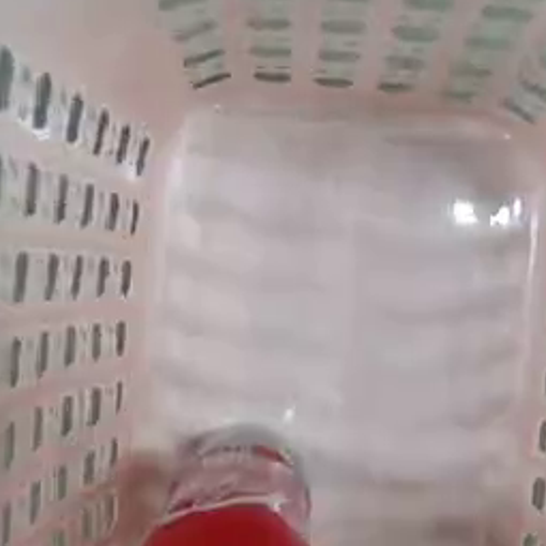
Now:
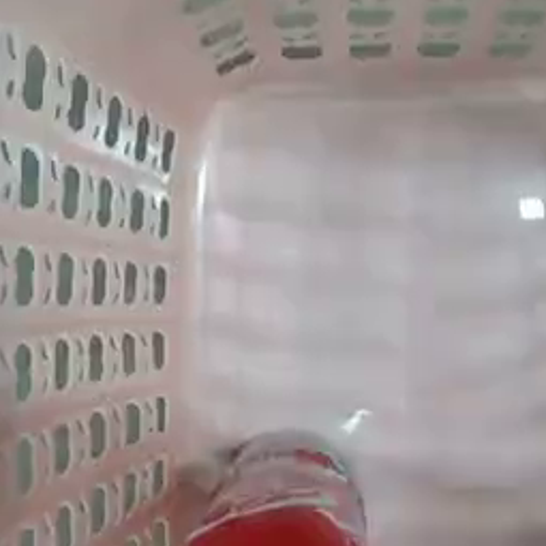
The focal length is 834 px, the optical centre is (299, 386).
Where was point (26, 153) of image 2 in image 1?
[31, 167]
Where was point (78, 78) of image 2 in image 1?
[76, 97]
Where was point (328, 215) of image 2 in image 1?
[284, 225]
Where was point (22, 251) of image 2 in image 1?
[21, 254]
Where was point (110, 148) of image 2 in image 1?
[96, 157]
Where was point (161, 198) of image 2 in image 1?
[133, 199]
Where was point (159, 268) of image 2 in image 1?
[126, 263]
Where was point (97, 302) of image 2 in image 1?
[75, 296]
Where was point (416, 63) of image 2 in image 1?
[373, 96]
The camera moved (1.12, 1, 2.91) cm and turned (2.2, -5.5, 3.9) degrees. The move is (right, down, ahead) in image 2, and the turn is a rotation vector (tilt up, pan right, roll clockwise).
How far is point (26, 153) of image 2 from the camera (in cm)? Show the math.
Same point in image 1: (31, 167)
Lens distortion: small
Without the rotation = (31, 167) rotated by (-2.2, 5.5, -3.9) degrees = (106, 221)
Shift in x = 106 - 26 = 80 px
Pixels from centre = 106 - 299 = -193 px
Depth = (focal length × move right - pixels from centre × move ahead) / shift = (834 × 1.12 - (-193) × 2.91) / 80 = (934.08 - (-561.63)) / 80 = 1495.71 / 80 = 18.7 cm
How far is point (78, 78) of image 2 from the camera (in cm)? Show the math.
Same point in image 1: (76, 97)
Lens distortion: small
Without the rotation = (76, 97) rotated by (-2.2, 5.5, -3.9) degrees = (145, 151)
Shift in y = 151 - 78 = 73 px
Pixels from centre = 151 - 386 = -235 px
Depth = (focal length × move down - pixels from centre × move ahead) / shift = (834 × 1 - (-235) × 2.91) / 73 = (834 - (-683.85)) / 73 = 1517.85 / 73 = 20.8 cm
